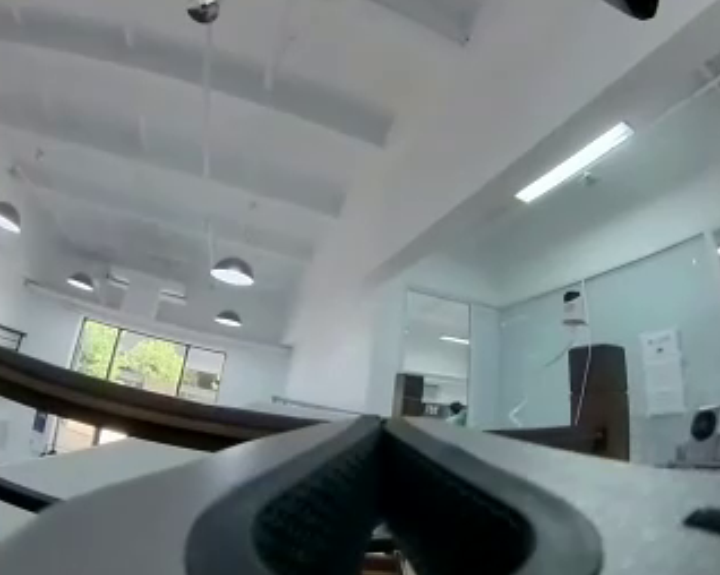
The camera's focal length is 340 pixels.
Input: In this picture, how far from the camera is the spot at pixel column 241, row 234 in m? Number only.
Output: 5.71
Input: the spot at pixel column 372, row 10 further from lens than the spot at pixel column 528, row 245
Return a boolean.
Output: false
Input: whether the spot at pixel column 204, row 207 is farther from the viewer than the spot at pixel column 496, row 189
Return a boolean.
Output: true
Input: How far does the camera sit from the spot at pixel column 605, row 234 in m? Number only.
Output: 2.87
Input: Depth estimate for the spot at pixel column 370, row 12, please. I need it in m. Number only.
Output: 2.05
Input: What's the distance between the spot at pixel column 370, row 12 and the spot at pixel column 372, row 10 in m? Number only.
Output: 0.03
